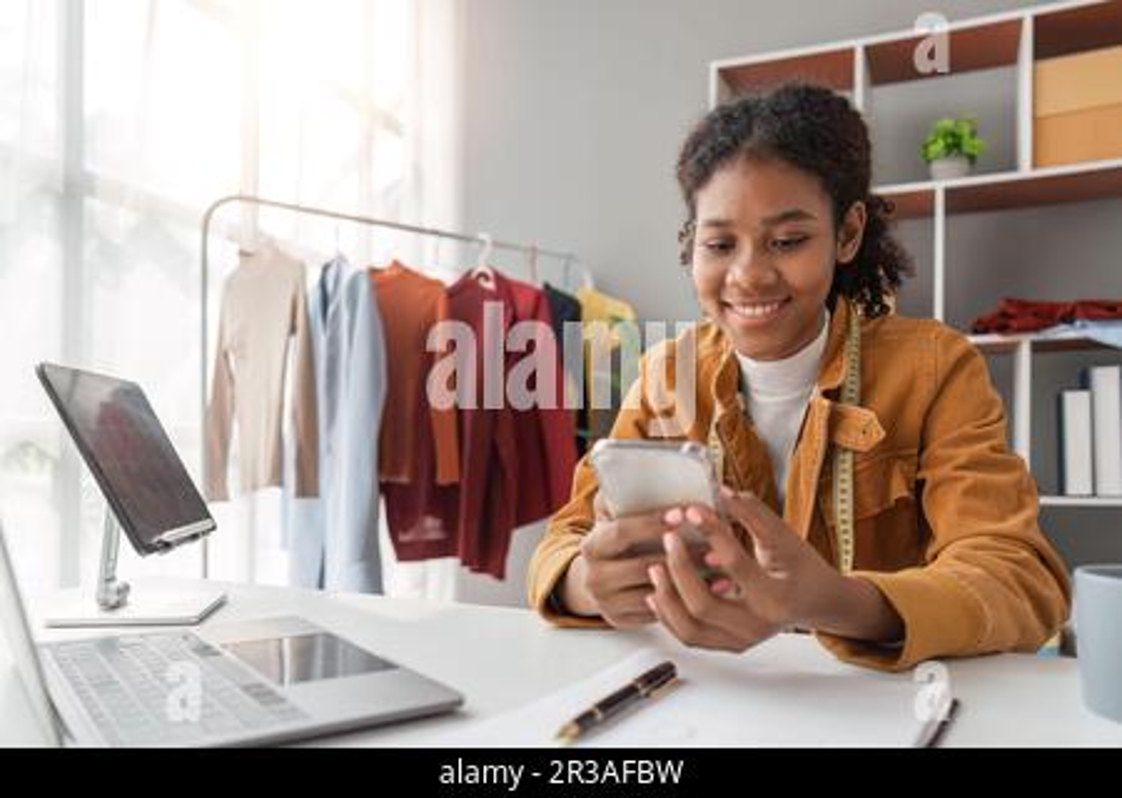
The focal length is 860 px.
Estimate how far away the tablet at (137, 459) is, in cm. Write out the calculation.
Edges: (68, 366), (170, 550)
True size ≈ 22.8 cm
Size in pixels = √((170 − 68)² + (550 − 366)²) = 210 px
Distance from the camera = focal length × true size ÷ size in pixels = 860 × 22.8 ÷ 210 = 93.4 cm
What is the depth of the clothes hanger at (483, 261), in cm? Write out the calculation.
Edges: (483, 232), (484, 288)
True size ≈ 14.9 cm
Size in pixels = √((484 − 483)² + (288 − 232)²) = 56 px
Distance from the camera = focal length × true size ÷ size in pixels = 860 × 14.9 ÷ 56 = 228.8 cm
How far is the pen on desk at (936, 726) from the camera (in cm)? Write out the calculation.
Edges: (954, 698), (921, 748)
True size ≈ 3.7 cm
Size in pixels = √((954 − 921)² + (748 − 698)²) = 60 px
Distance from the camera = focal length × true size ÷ size in pixels = 860 × 3.7 ÷ 60 = 53.0 cm
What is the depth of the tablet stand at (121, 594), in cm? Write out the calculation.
Edges: (51, 606), (222, 606)
True size ≈ 18.4 cm
Size in pixels = 222 − 51 = 171 px
Distance from the camera = focal length × true size ÷ size in pixels = 860 × 18.4 ÷ 171 = 92.5 cm
